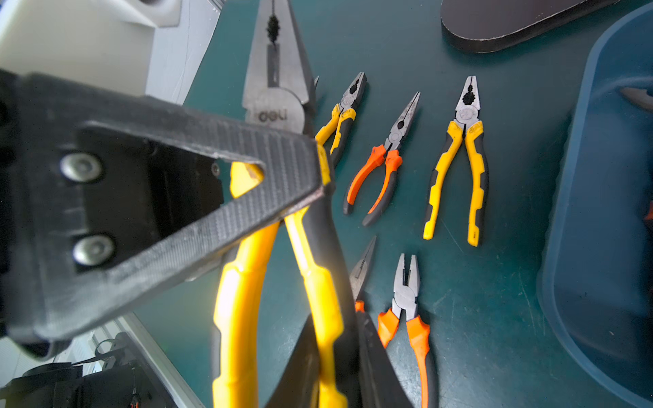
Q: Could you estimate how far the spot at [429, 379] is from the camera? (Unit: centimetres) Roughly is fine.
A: roughly 20 cm
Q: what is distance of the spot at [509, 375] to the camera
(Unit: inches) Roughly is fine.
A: roughly 7 in
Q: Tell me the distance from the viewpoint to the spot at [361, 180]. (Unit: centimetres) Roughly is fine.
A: roughly 29 cm
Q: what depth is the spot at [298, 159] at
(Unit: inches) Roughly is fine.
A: roughly 3 in
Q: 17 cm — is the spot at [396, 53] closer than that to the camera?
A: no
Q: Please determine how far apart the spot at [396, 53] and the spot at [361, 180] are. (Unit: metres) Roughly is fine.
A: roughly 0.19 m
